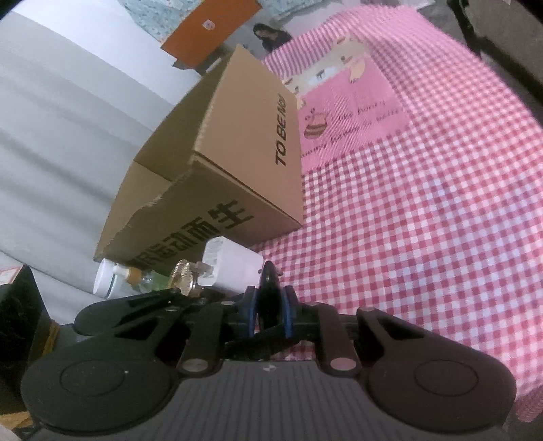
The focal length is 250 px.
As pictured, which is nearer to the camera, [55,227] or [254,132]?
[254,132]

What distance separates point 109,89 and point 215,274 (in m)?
1.441

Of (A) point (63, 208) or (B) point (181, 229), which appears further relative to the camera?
(A) point (63, 208)

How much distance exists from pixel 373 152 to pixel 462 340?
162 mm

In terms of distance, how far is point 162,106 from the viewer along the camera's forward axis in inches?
47.45

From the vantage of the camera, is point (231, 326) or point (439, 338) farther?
point (231, 326)

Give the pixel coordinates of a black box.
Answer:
(20, 322)

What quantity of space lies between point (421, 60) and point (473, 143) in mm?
127

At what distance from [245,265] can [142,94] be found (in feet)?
4.483

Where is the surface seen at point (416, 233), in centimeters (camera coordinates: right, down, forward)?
(9.6, 0.3, 14.6)

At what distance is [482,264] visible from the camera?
0.351ft

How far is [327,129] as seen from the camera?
9.88 inches

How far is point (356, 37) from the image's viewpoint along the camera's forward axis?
274 mm

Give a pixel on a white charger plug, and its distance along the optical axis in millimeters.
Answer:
[234,267], 213 millimeters

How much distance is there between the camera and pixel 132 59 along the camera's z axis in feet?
3.436

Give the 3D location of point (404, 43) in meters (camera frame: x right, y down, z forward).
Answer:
(0.160, -0.223, 0.208)

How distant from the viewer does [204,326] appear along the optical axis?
0.074m

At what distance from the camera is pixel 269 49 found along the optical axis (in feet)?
2.977

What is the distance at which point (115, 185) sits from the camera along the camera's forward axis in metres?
1.116

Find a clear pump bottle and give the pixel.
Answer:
[129,277]
